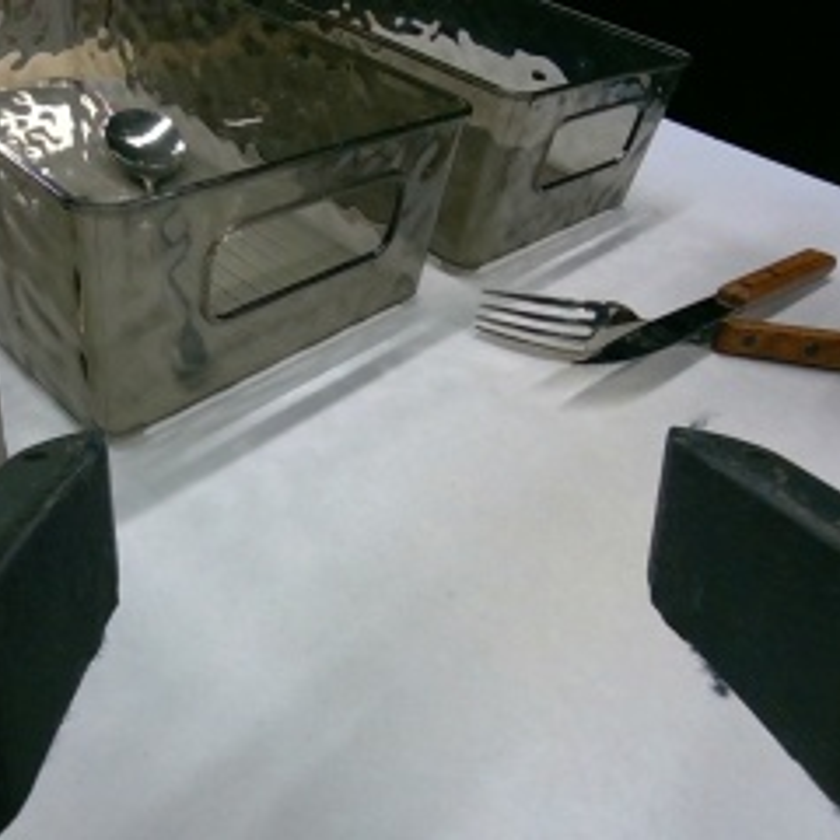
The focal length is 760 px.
Q1. For my lab report, what is the width of the spoon seen at (141, 134)? Answer in inches.
A1. Roughly 1.6 inches.

